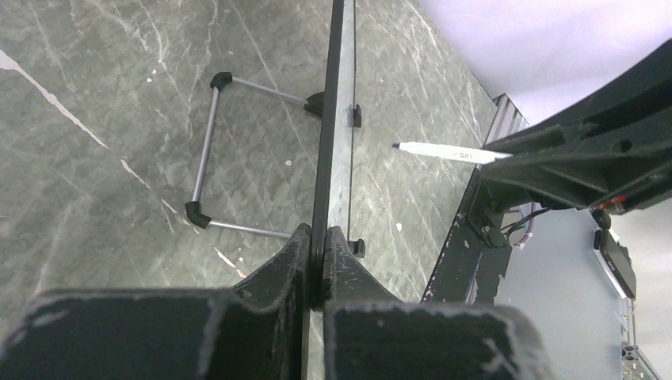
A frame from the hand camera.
Please identify which of the spot at pixel (417, 207) and the spot at pixel (129, 198) is nearest the camera. Use a full sentence.

Of the spot at pixel (129, 198) and the spot at pixel (417, 207), the one nearer the lens is the spot at pixel (129, 198).

Okay, the spot at pixel (178, 35) versus the spot at pixel (589, 196): which one's closer to the camera? Use a full sentence.

In the comparison between the spot at pixel (178, 35) and the spot at pixel (589, 196), the closer to the camera is the spot at pixel (589, 196).

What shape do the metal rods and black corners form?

They form an open, roughly rectangular U shape.

What is the depth value of the marker at (444, 151)? Use a full sentence.

In camera coordinates, the marker at (444, 151) has a depth of 23.4 cm.

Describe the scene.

A wrist or gripper camera looks over a grey, marble-patterned surface with pale veins. A thin panel stands on edge with a frame of metal rods and black joints beside it, and a white pen-like object is held by a black mechanism at the right. Black gripper parts show at the bottom.

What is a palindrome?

It is a word or phrase that reads the same forwards and backwards.

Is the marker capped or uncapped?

It looks uncapped

